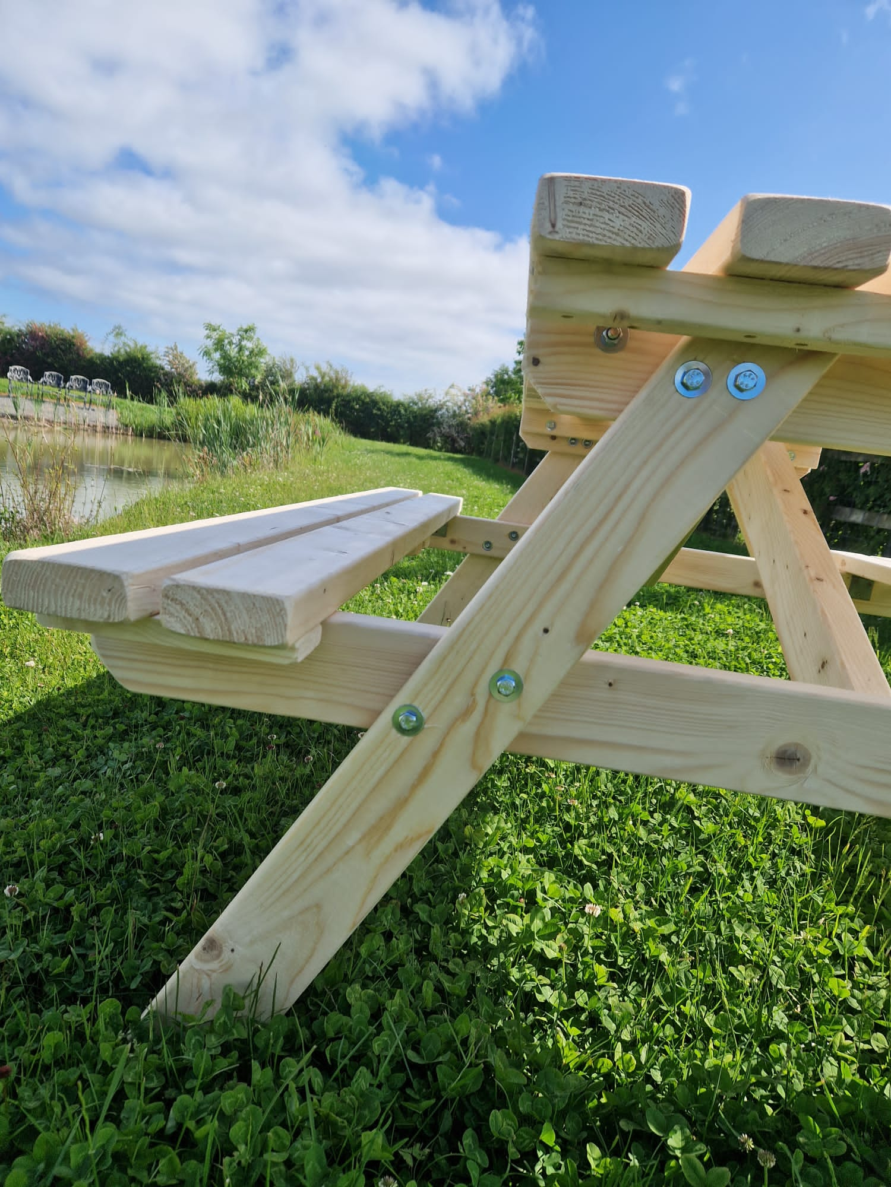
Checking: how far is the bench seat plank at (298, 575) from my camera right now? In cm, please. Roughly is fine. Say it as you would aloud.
One hundred fourteen centimetres
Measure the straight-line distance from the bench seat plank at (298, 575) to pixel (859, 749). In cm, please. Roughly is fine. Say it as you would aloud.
Eighty centimetres
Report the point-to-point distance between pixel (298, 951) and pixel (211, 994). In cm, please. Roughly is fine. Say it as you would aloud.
Seventeen centimetres
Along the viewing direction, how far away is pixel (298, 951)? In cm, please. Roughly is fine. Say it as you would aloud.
One hundred twenty-five centimetres
